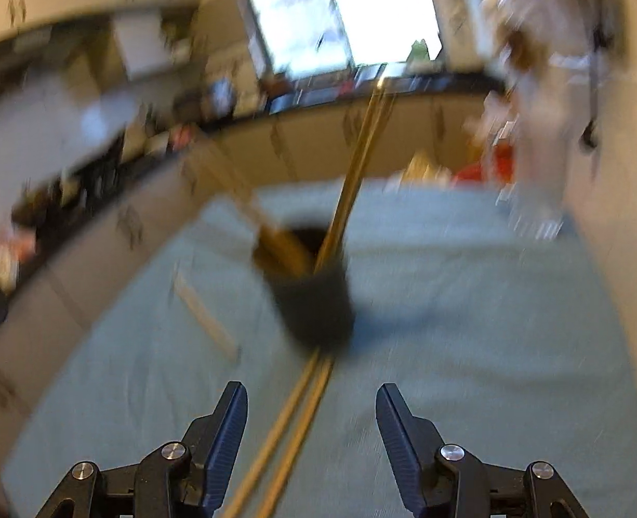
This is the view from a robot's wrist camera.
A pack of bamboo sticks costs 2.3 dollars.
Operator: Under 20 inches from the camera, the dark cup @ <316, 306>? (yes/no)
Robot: yes
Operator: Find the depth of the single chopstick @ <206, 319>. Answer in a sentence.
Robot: From the look of it, the single chopstick @ <206, 319> is 14.6 inches from the camera.
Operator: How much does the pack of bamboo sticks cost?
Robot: The pack costs 2.3 dollars.
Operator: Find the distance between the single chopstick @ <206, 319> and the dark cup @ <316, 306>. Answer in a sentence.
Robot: The straight-line distance between the single chopstick @ <206, 319> and the dark cup @ <316, 306> is 6.9 inches.
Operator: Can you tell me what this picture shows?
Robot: A two-fingered gripper faces a dark cup holding thin wooden sticks, with more sticks lying on a blue-covered table in a blurry kitchen.
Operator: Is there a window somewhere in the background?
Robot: Yes, there is.
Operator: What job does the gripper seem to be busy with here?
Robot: It seems to be putting thin wooden sticks into a dark cup.
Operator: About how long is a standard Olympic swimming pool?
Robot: An Olympic swimming pool is 50 metres long.
